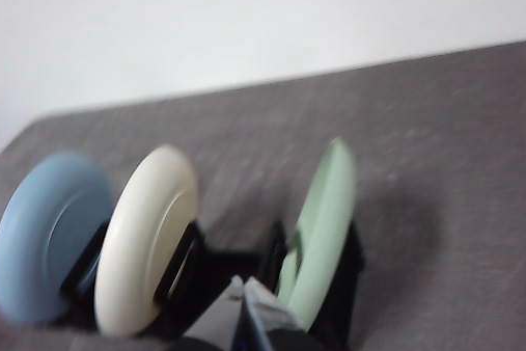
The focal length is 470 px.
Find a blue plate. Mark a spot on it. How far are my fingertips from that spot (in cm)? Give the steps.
Where the fingertips would meet: at (244, 293), depth ~ 13.4 cm
Blue plate: at (45, 236), depth ~ 45.0 cm
Forward = object depth - fingertip depth = 45.0 - 13.4 = 31.6 cm
Right of the fingertips ~ -19.1 cm
Down from the fingertips ~ 0.6 cm
Straight-line distance = sqrt(forward**2 + right**2 + down**2) = sqrt(31.6**2 + (-19.1)**2 + 0.6**2) = 36.9 cm
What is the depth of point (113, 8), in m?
0.843
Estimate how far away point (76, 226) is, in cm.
49.3
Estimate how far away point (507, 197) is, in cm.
48.6
